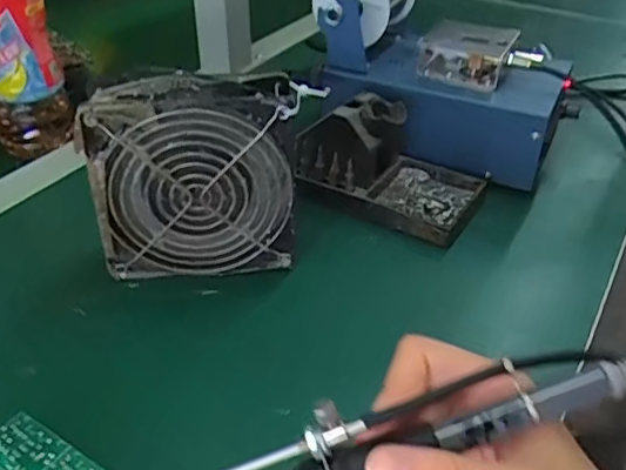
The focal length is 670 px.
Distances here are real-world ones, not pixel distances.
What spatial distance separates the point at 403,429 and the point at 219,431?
213 mm

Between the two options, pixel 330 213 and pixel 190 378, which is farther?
pixel 330 213

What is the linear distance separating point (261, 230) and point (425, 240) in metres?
0.121

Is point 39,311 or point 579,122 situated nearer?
point 39,311

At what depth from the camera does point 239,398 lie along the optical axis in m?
0.421

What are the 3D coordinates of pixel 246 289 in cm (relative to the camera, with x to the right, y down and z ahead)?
(-4.3, 3.5, 42.7)

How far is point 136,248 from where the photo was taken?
415 mm

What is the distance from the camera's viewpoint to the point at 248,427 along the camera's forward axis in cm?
42.2

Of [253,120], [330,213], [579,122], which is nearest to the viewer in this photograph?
[253,120]

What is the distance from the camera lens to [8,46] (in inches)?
20.29

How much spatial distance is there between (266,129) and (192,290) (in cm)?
11.5

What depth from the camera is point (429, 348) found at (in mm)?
258

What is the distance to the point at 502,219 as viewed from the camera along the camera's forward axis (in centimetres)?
49.4

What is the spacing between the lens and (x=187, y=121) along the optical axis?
371 mm

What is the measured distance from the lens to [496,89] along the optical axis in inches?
20.10

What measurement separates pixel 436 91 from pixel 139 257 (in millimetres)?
254

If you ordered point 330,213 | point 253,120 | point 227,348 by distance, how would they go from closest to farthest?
point 253,120, point 227,348, point 330,213

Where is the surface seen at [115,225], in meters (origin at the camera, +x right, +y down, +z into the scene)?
(-0.119, -0.006, 0.403)

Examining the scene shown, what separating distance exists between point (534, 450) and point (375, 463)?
2.32 inches

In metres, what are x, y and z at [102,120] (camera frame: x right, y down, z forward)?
(-0.115, -0.063, 0.365)

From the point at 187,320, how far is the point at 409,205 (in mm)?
186

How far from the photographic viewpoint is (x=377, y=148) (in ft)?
1.577

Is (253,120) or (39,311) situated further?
(39,311)
